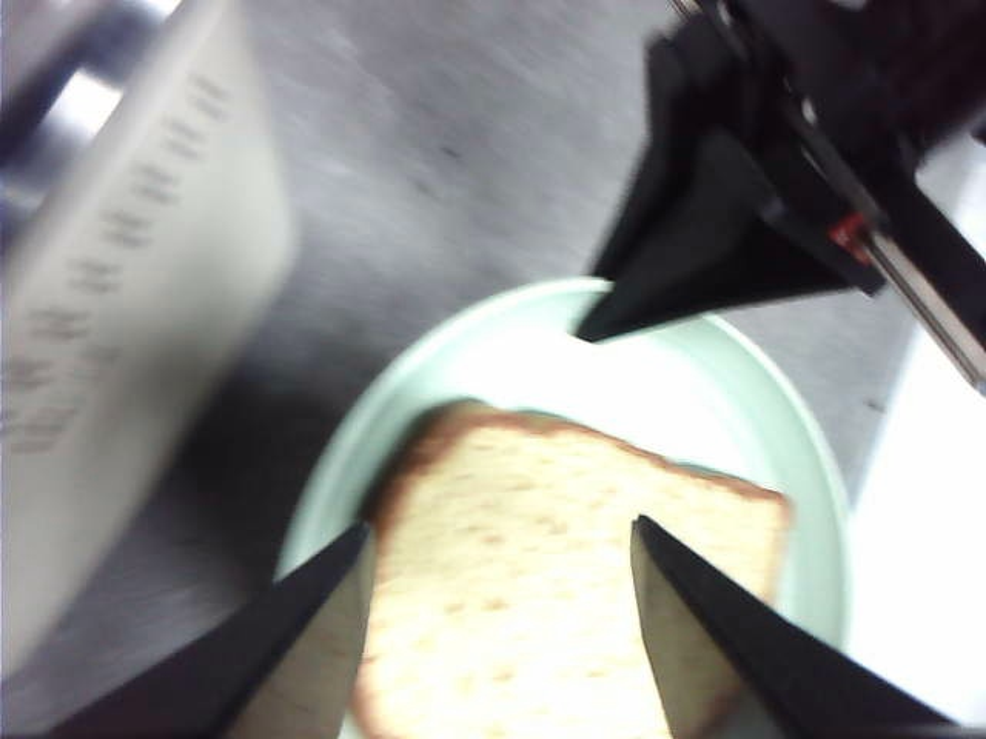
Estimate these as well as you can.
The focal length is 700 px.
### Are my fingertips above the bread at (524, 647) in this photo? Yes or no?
Yes

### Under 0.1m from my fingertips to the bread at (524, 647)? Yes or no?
Yes

